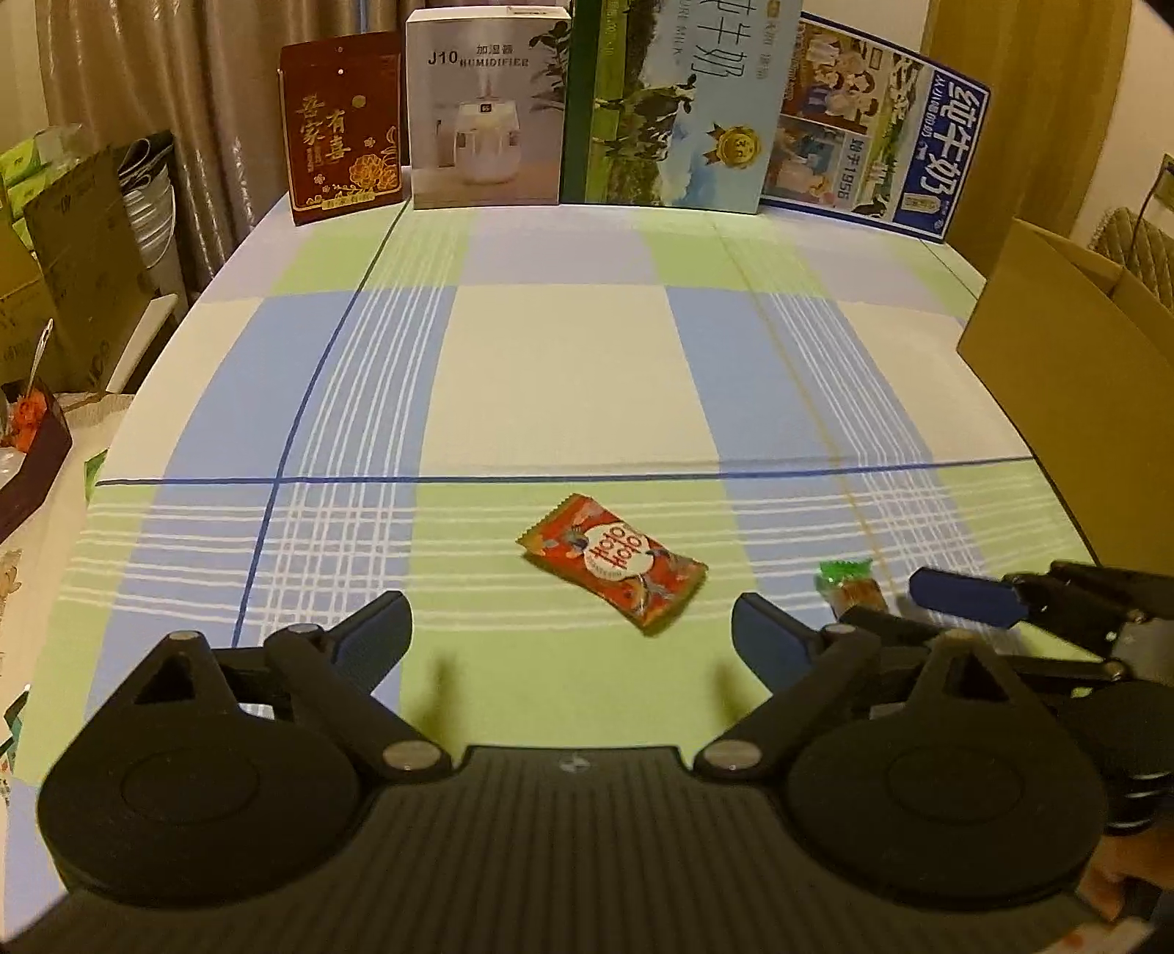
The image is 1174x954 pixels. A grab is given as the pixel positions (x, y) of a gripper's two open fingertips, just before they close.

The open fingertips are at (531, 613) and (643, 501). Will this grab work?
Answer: Yes

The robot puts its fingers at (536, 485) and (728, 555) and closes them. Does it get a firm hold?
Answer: No

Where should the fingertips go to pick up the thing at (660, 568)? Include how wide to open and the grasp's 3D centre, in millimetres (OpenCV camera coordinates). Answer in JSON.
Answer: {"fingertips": [[571, 611], [643, 520]], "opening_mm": 54, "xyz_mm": [14, 40, 220]}

